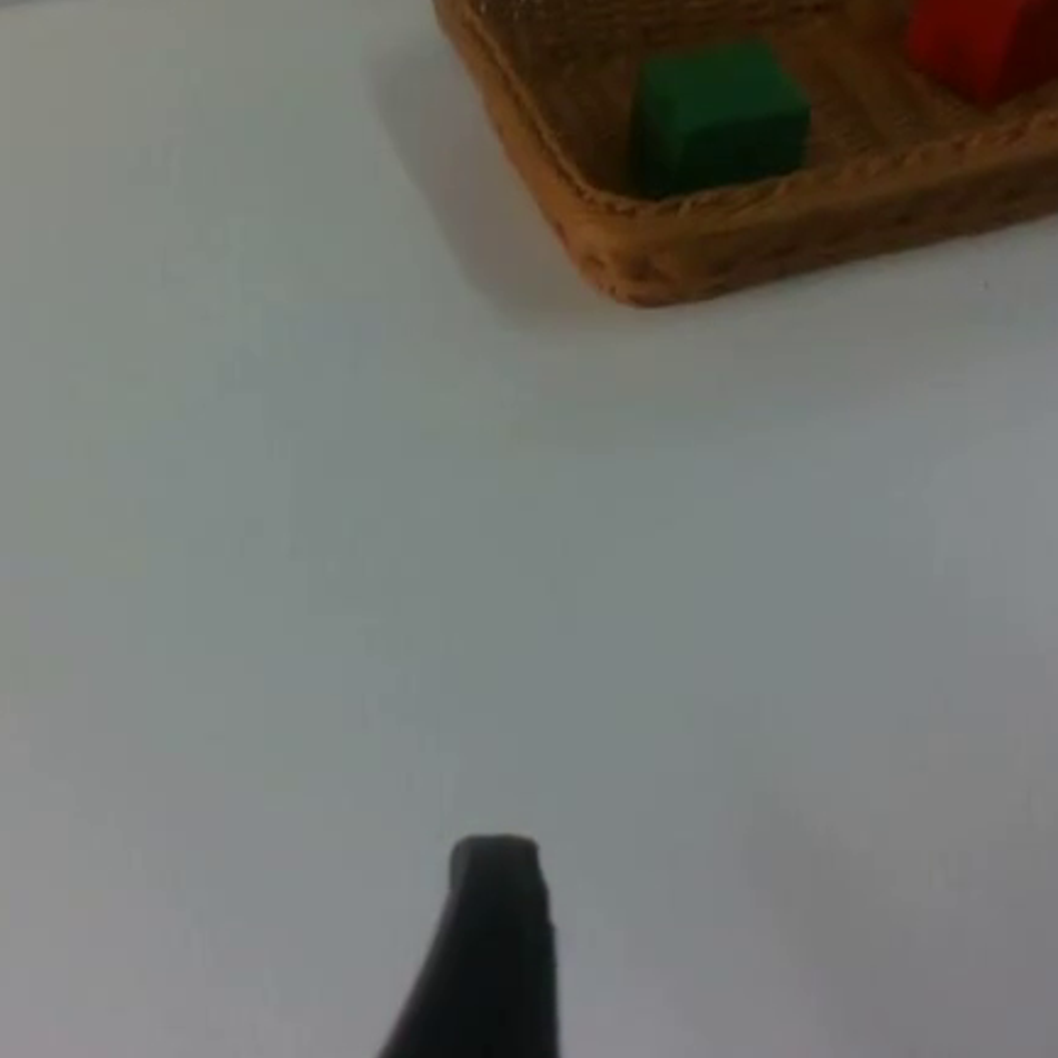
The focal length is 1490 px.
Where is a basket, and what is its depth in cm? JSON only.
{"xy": [553, 10], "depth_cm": 63.9}
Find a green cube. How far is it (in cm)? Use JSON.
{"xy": [719, 118], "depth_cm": 54.6}
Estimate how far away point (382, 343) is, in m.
0.565
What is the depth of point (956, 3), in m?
0.610
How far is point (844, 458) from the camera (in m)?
0.523
